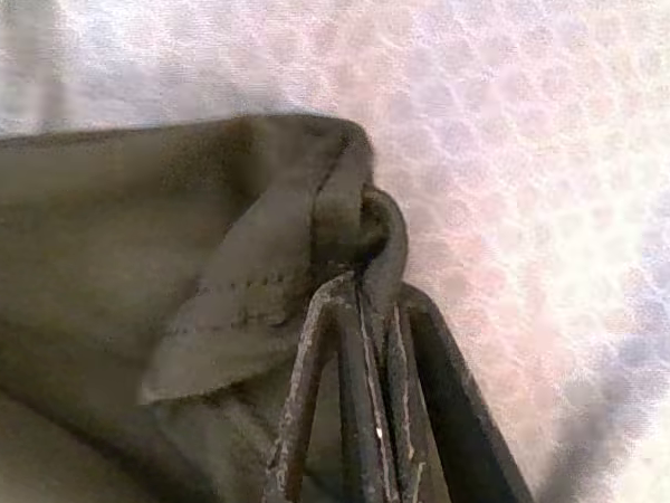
Compute the depth of the stitched hem located at 248,294 in camera coordinates.
Answer:
12.7 cm
Less than 6.8 cm from the camera: is that where pixel 193,440 is?
Answer:
no
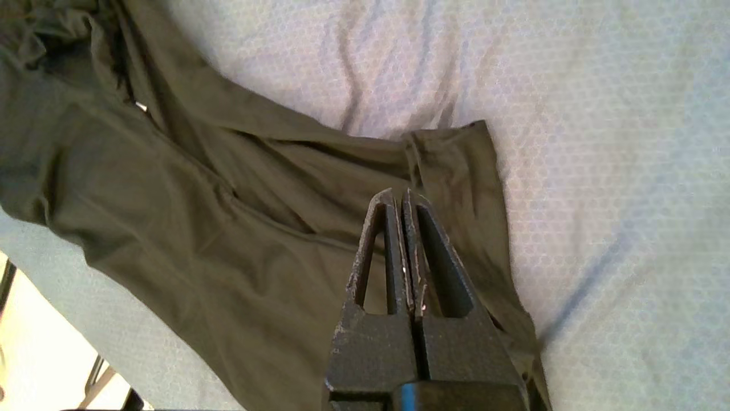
Compute the depth of the T-shirt located at 171,217 in camera coordinates.
Answer:
33.4 cm
Less than 20 cm from the camera: is that where pixel 148,99 is?
Answer:
no
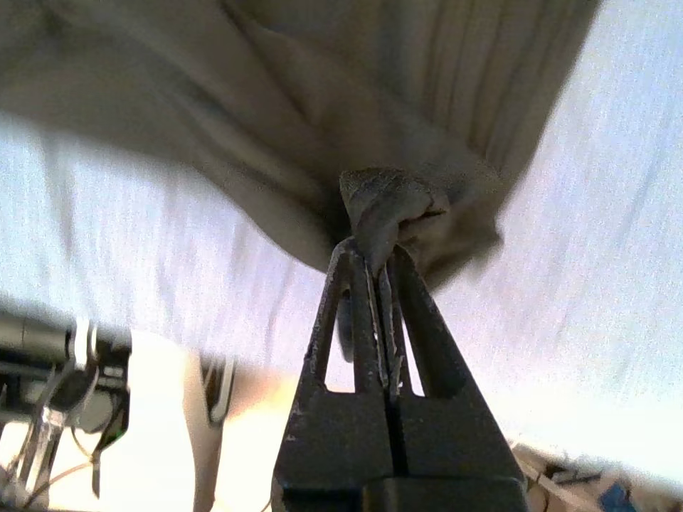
Compute the depth of pixel 635,117 in camera coordinates.
Answer:
18.1 cm
Less than 10 cm from the camera: is that where pixel 54,281 is?
Answer:
no
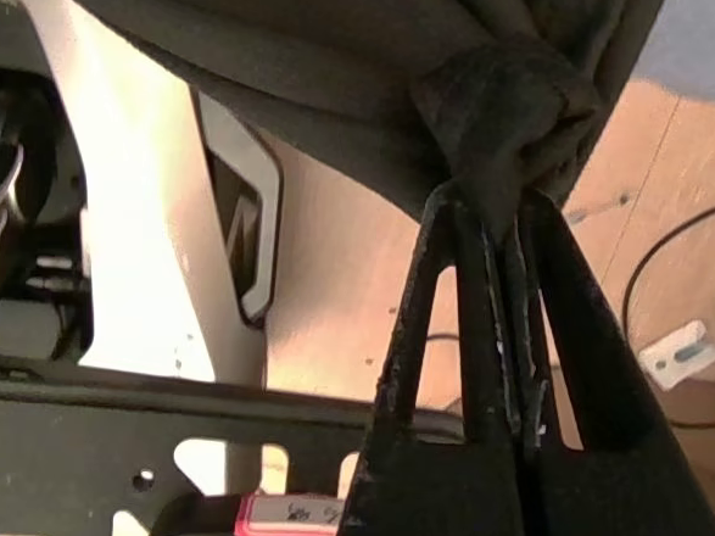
Compute the depth of pixel 633,305 in camera coordinates.
Answer:
82.0 cm
Less than 29 cm from the camera: is that where pixel 194,334 is?
Answer:
no
